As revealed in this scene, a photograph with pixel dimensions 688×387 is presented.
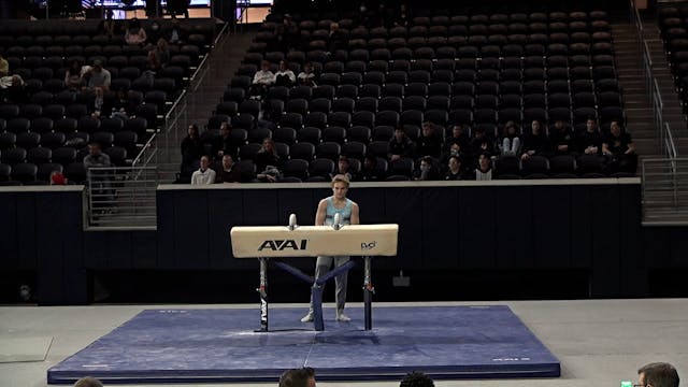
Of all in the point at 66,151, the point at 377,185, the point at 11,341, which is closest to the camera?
the point at 11,341

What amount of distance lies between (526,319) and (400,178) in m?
3.49

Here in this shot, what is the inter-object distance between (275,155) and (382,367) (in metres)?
7.84

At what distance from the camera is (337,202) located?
11.5m

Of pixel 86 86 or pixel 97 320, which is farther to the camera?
pixel 86 86

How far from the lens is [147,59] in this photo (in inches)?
859

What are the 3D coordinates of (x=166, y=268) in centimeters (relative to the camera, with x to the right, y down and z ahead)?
(-253, 106, 1492)

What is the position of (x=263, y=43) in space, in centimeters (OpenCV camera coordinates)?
(-172, -322, 2253)

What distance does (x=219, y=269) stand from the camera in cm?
1484

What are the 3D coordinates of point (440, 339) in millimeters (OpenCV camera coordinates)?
(963, 1458, 10516)

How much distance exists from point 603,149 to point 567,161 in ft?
2.00

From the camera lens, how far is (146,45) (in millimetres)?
22969

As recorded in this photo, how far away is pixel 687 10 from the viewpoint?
2258cm

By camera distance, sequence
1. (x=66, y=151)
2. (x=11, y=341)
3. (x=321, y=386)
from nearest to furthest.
(x=321, y=386) < (x=11, y=341) < (x=66, y=151)

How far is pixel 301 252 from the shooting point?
1088cm

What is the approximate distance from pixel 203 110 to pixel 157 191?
6397 mm

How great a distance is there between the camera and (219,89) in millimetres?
21953

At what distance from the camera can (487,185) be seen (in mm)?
14516

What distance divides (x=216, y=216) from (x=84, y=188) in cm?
201

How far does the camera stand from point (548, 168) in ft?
52.2

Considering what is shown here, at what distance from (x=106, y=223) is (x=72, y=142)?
335 cm

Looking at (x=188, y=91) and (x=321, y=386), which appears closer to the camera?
(x=321, y=386)

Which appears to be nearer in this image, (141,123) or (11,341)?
(11,341)
